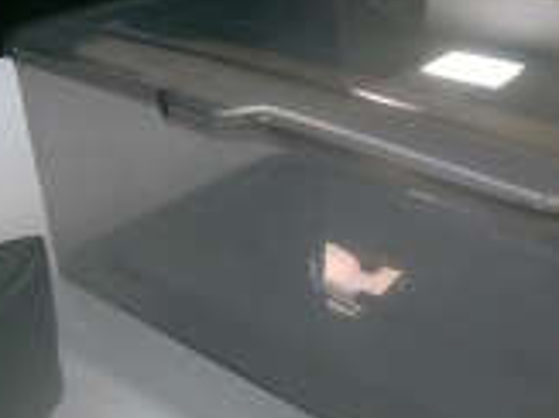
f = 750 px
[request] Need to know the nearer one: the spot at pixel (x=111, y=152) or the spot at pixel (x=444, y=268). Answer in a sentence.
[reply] Between the spot at pixel (x=444, y=268) and the spot at pixel (x=111, y=152), the nearer to the camera turns out to be the spot at pixel (x=444, y=268).
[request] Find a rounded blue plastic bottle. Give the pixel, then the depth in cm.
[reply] I can't tell, because I don't see any rounded blue plastic bottle.
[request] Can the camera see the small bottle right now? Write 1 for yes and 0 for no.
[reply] 0
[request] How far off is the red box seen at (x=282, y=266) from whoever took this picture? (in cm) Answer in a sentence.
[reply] I can't answer that: there isn't a red box in the photo.
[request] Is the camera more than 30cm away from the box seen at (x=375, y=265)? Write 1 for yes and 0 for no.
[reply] 0
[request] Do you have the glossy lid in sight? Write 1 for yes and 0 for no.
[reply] 1
